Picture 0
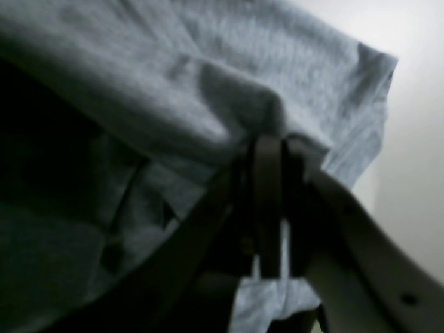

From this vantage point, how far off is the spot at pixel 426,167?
about 26.9 cm
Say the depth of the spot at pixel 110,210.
about 16.1 cm
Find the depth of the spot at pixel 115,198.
about 16.0 cm
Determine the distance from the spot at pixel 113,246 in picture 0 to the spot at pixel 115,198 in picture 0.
about 2.2 cm
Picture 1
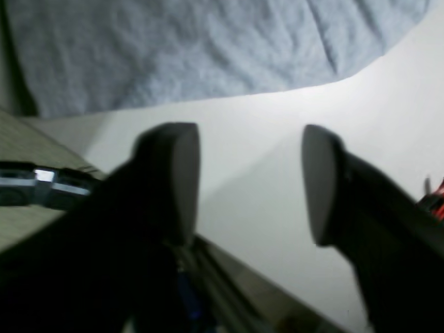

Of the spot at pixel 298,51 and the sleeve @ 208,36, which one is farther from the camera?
the spot at pixel 298,51
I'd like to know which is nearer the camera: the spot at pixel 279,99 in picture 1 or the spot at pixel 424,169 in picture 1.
the spot at pixel 279,99 in picture 1
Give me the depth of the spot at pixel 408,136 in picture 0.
about 25.9 cm
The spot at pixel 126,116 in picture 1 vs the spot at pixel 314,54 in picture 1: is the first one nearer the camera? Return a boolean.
true
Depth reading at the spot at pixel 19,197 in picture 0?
about 16.0 cm
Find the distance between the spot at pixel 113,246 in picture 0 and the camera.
about 16.2 cm
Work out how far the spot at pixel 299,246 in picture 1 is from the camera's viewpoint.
about 36.4 cm
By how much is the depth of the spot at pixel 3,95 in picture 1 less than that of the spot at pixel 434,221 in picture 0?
12.2 cm
